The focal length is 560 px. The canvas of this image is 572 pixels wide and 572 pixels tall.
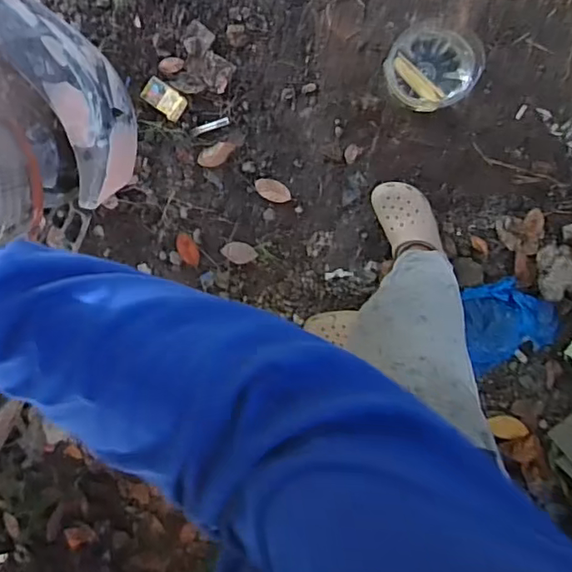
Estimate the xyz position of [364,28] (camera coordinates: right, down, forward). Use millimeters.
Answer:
(175, -582, 1190)

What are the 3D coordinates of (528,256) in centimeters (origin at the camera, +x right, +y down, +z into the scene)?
(53.5, -7.7, 128.0)

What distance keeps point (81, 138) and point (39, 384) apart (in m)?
0.50

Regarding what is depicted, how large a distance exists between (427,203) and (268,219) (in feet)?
1.21

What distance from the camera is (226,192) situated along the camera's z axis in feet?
4.38

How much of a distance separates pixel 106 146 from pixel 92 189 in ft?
0.21

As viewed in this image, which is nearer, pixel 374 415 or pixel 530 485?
pixel 374 415

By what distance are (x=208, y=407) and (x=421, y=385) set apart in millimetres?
377

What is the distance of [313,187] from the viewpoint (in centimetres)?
131.3

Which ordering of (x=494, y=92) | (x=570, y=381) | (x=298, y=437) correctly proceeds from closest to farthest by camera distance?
(x=298, y=437) → (x=494, y=92) → (x=570, y=381)

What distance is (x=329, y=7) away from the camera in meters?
1.18

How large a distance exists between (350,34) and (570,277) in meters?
0.71

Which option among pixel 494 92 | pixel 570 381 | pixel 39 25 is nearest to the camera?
pixel 39 25

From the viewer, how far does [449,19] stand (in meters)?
1.17

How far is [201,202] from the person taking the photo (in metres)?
1.35

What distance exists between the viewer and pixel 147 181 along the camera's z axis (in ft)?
4.41

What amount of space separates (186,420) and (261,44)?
3.623 feet

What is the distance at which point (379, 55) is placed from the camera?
1199 millimetres

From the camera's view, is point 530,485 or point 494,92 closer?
point 494,92

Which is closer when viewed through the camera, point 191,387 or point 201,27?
point 191,387

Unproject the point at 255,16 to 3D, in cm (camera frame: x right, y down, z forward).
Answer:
(-7.3, -62.6, 120.8)

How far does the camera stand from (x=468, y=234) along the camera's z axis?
130.0cm

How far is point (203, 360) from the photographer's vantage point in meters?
0.33
